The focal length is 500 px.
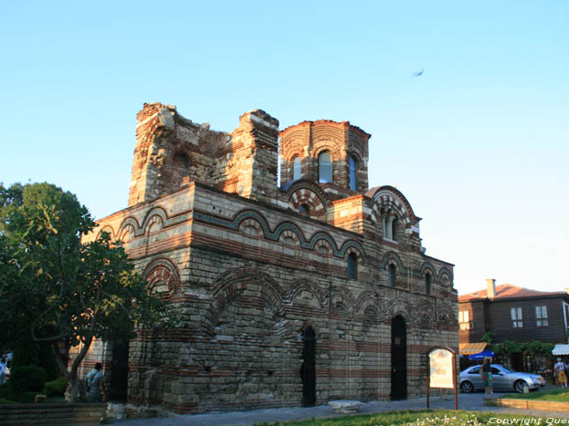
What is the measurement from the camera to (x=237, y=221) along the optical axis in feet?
40.1

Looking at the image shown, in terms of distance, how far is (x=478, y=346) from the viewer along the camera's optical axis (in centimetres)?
3040

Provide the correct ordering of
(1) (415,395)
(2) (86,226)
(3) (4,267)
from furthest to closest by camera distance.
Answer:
(1) (415,395), (2) (86,226), (3) (4,267)

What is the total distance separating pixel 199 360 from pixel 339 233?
20.5 feet

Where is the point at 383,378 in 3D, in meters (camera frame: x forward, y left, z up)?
(15.54, -3.05, -5.12)

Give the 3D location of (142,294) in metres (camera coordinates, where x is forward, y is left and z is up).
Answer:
(10.30, 2.94, -1.68)

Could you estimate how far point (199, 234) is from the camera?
11342mm

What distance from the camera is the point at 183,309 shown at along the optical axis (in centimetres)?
1088

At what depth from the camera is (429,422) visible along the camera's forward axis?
8833 millimetres

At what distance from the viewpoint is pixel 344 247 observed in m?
15.3

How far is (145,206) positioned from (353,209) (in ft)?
22.8

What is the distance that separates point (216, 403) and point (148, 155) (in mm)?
8582

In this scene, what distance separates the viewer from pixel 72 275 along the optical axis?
9.27 meters

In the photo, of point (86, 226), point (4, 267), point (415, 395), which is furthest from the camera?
point (415, 395)

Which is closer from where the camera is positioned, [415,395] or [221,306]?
[221,306]

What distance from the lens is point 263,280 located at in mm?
12510

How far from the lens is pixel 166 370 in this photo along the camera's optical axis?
10.8 m

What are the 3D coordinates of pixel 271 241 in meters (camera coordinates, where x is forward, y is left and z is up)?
(12.99, 0.33, -0.73)

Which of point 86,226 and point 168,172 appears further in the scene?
point 168,172

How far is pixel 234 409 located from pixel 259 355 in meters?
1.39

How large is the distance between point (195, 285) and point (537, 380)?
15.2m

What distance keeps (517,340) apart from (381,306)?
767 inches
